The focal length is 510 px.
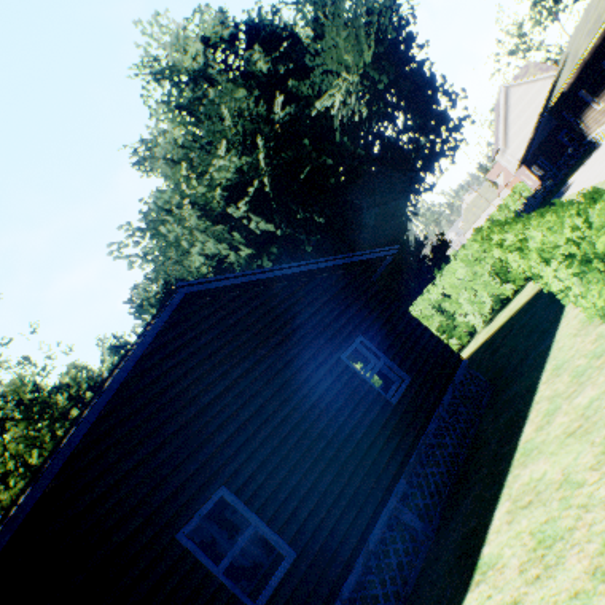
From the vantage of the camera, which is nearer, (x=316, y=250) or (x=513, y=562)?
(x=513, y=562)

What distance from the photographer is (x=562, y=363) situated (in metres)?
9.85

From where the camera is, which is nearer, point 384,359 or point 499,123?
point 384,359

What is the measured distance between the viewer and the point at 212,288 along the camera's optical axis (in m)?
10.5

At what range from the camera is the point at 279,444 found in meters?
9.38

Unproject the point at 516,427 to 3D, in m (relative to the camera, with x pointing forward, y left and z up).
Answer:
(9.64, -4.22, -2.44)

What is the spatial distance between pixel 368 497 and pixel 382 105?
29508 mm

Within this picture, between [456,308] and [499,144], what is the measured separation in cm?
4285

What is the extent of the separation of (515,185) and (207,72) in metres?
48.5

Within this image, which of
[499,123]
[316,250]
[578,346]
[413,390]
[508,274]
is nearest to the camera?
[578,346]

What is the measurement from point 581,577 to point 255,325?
7450 mm

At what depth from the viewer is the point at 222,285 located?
10588 millimetres

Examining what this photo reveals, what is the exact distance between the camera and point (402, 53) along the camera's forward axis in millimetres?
27735

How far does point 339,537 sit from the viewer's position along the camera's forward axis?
8.71 m

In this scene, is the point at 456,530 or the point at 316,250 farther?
the point at 316,250

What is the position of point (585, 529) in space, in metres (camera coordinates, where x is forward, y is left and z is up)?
(5.55, -3.23, -2.59)

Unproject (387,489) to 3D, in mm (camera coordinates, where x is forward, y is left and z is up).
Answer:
(9685, -1652, -3534)

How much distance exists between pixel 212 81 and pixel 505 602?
36140mm

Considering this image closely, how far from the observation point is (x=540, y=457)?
7.80m

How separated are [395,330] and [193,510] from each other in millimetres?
6669

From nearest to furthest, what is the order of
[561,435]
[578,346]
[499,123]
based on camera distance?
1. [561,435]
2. [578,346]
3. [499,123]

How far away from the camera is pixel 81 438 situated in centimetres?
767

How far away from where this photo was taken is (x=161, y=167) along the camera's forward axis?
34.6 meters
